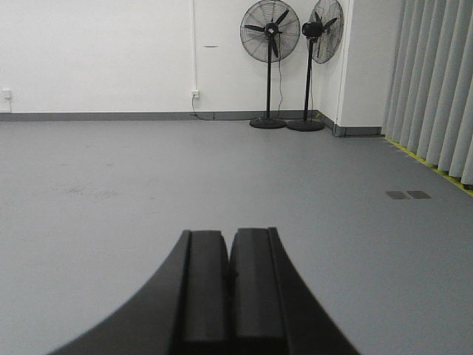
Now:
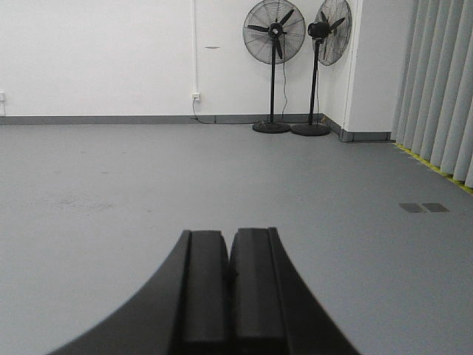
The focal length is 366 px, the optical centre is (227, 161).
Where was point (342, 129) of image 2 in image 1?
[335, 124]
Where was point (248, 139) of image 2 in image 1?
[246, 134]
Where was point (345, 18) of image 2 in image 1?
[337, 17]
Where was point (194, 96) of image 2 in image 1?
[193, 93]
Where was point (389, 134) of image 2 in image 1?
[379, 128]
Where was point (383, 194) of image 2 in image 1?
[370, 183]
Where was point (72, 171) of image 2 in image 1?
[78, 163]
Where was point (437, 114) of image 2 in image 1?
[422, 108]
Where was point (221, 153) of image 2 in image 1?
[219, 147]
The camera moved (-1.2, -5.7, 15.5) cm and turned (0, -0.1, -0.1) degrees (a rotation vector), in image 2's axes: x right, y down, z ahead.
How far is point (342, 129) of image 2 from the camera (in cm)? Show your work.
Same point in image 1: (335, 124)
Lens distortion: small
Without the rotation = (335, 124) rotated by (0, 0.1, 0.1) degrees = (336, 124)
Disparity in x = 336 - 342 = -6 px, too small to triangulate
Depth ≈ 343.6 cm
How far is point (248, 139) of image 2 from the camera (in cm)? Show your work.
Same point in image 1: (246, 134)
Lens distortion: small
Without the rotation = (246, 134) rotated by (0, 0.1, 0.1) degrees = (247, 134)
Disparity in y = 134 - 139 = -5 px, too small to triangulate
Depth ≈ 346.8 cm
